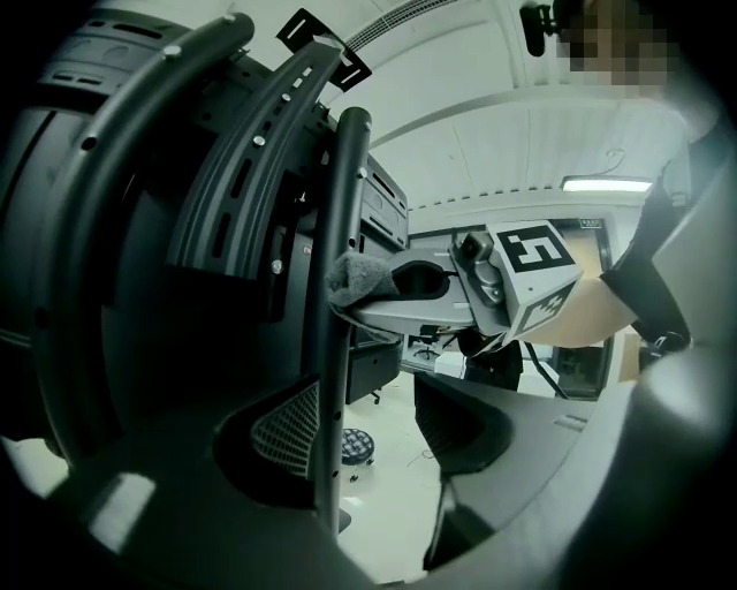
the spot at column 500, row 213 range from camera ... 87.7 inches
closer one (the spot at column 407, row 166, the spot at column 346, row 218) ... the spot at column 346, row 218
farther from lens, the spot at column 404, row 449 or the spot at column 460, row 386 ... the spot at column 404, row 449
